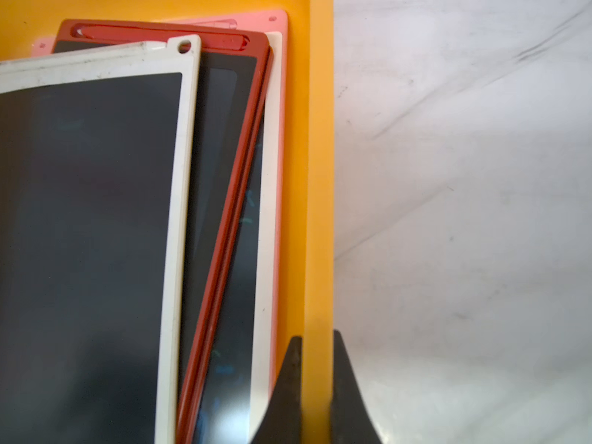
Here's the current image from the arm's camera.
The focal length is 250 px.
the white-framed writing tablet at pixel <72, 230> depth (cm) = 12.8
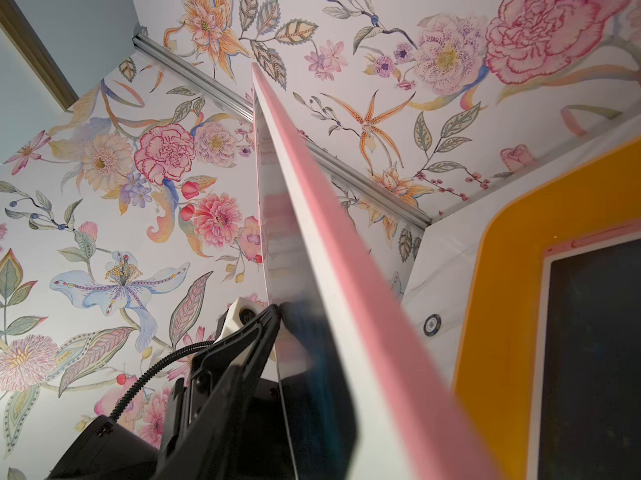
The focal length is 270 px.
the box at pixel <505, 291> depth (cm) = 35.9
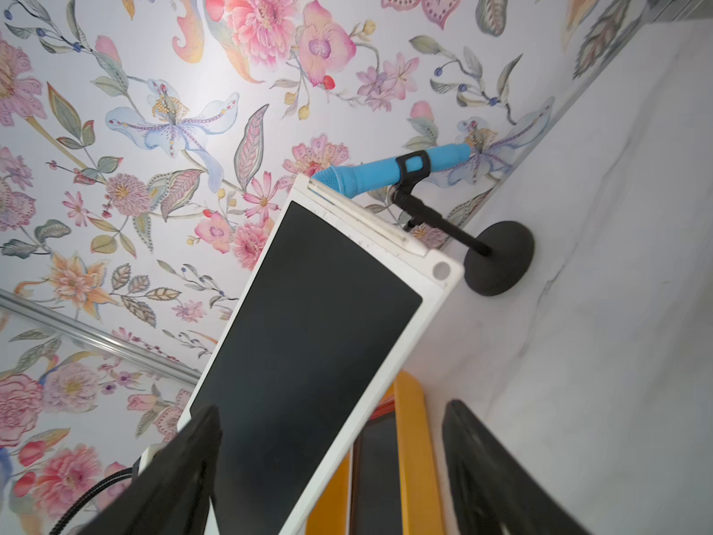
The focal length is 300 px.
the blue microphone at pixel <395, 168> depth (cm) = 40.2
